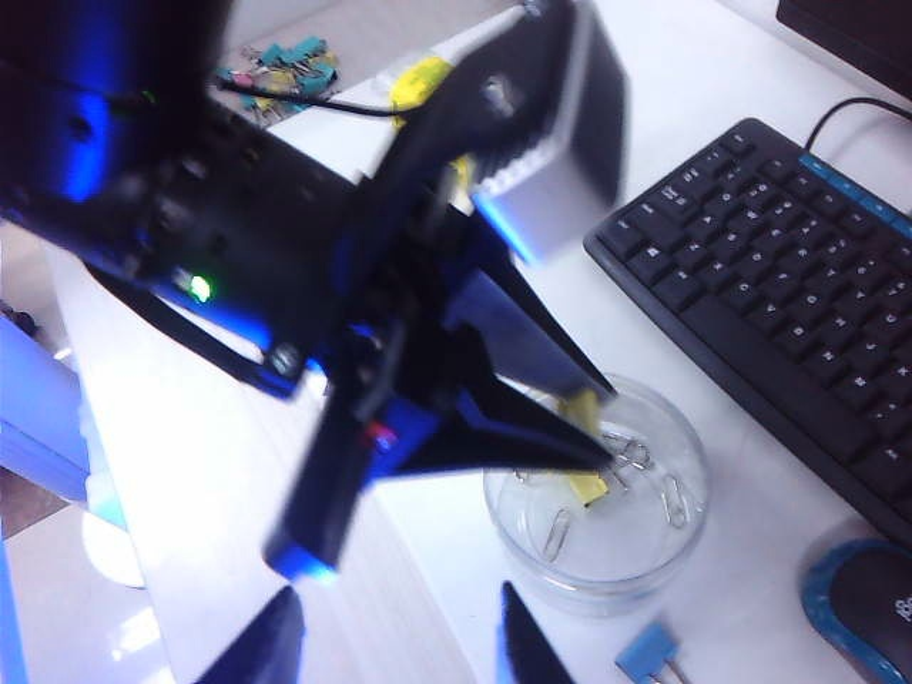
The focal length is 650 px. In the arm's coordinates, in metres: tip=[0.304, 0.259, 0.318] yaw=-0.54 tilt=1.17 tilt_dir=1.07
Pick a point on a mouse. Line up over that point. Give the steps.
Mouse: pixel (857, 590)
Spot straight below the gripper: below the picture
Error right in the picture ≈ 0.153 m
Error up in the picture ≈ 0.050 m
Picture right, in the arm's axes = (cos(yaw), sin(yaw)) = (cos(-0.54), sin(-0.54)) = (0.858, -0.514)
Picture up, in the arm's axes = (-sin(yaw), cos(yaw)) = (0.514, 0.858)
Move = error right · picture right + error up · picture up = 0.153 · (0.858, -0.514) + 0.050 · (0.514, 0.858) = (0.157, -0.036) m
Target = tip + move = (0.304, 0.259) + (0.157, -0.036) = (0.461, 0.223) m
Length of the move = √(0.157² + (-0.036)²) = 0.161 m
Already lined up (within 0.02 m)? 0.161 ≥ 0.02, so no
